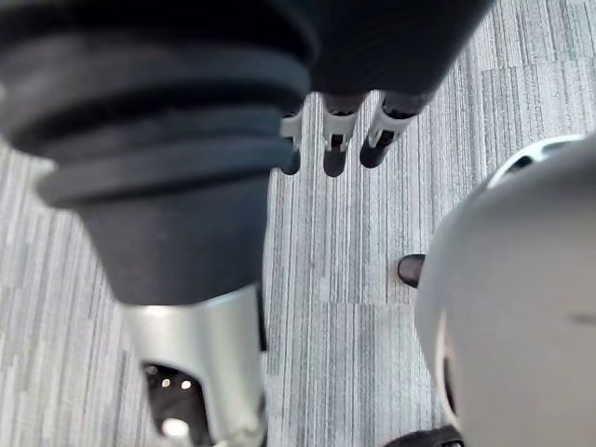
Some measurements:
Input: How far from the camera would you say the point at (67, 216) is? (Unit: millimeters)
Output: Roughly 853 mm.
Input: How far from the camera would you say the point at (511, 223) is? (Unit: millimeters)
Output: Roughly 107 mm.
Input: How far from the camera would you say the point at (432, 278) is? (Unit: millimeters)
Output: Roughly 158 mm.
Input: How far from the camera would you say the point at (536, 116) is? (Unit: millimeters)
Output: Roughly 519 mm.
